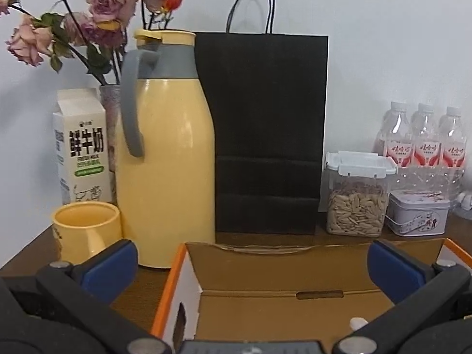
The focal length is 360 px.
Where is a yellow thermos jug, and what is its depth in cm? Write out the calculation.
Position in the image: (165, 143)
Edge pixels: (115, 148), (214, 148)
Size in pixels = 214 - 115 = 99 px
Actual size ≈ 13.1 cm
Distance = focal length × actual size / size in pixels = 360 × 13.1 / 99 = 47.6 cm
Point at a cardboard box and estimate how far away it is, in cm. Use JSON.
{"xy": [221, 294], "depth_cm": 40.5}
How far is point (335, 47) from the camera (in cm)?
65.8
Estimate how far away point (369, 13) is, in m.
0.642
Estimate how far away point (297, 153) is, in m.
0.580
